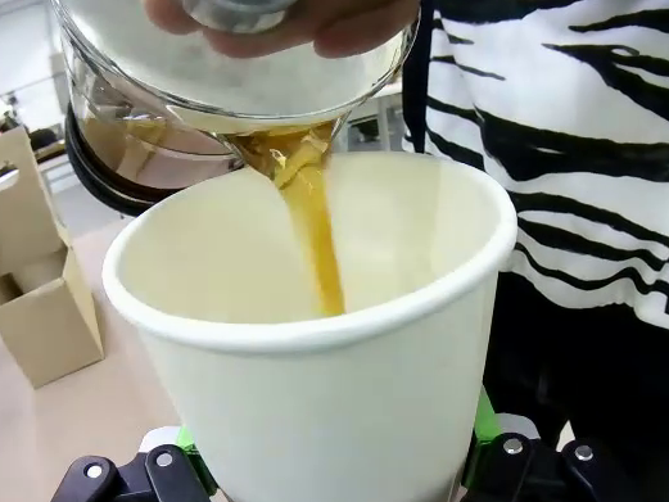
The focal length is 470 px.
Input: At what distance from the camera does the point at <54, 66> appear? Give it in cm.
Output: 500.4
Input: Check the photo: how much farther is the point at <22, 3> than the point at <10, 251>? Give it in cm.
Output: 403.5
Input: Find the depth of the point at <49, 55>. Give it in cm.
Output: 491.4
Input: What's the length of the vector from the point at <54, 66> to the point at <132, 367>? Give it in cm.
Output: 629.7
Input: 73 cm: is the point at <27, 313> farther than that from the camera?
Output: no
Input: Find the depth of the point at <21, 343>. Give it in cm.
Output: 34.7
Input: Tell me how far into the scene the point at <132, 367> sits, measured from the camera. Give it in cm.
Output: 38.1
